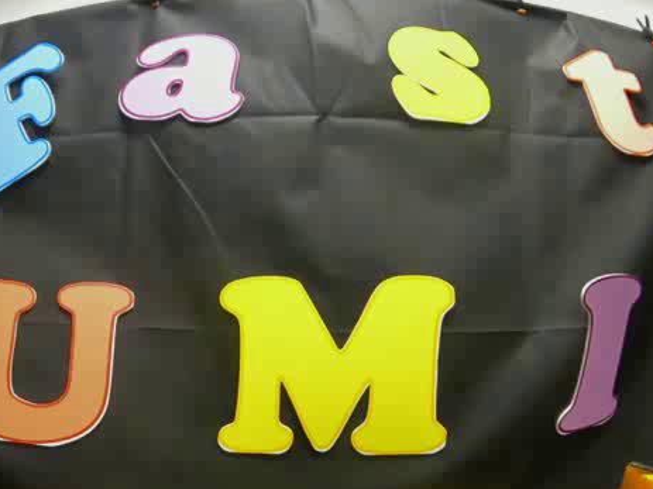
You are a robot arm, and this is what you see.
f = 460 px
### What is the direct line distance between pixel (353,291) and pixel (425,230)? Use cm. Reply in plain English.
Around 14.9cm, point to point.

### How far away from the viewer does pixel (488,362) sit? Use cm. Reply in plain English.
Roughly 60.6cm from the viewpoint.

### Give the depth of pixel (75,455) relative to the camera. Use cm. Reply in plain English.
Around 44.3cm.

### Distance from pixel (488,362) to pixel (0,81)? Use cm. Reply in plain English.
I get 92.4cm.

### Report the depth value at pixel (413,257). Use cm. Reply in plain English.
About 62.3cm from the camera.

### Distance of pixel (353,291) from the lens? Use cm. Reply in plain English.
Around 59.2cm.

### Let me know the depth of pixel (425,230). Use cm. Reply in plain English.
It's 63.8cm away.

